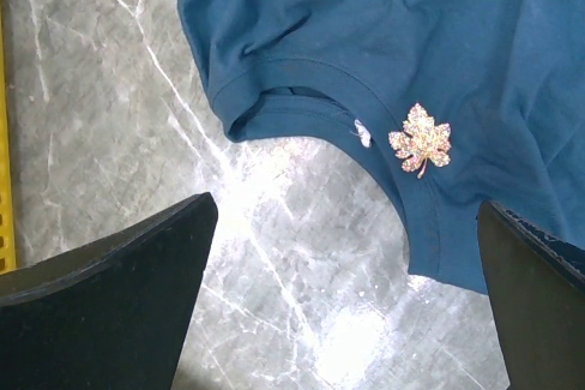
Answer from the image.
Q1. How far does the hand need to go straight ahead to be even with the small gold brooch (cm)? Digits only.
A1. 11.6

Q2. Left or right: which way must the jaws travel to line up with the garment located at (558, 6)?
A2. right

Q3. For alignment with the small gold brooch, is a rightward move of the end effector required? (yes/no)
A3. Yes

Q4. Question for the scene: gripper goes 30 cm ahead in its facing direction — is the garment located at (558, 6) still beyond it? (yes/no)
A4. No

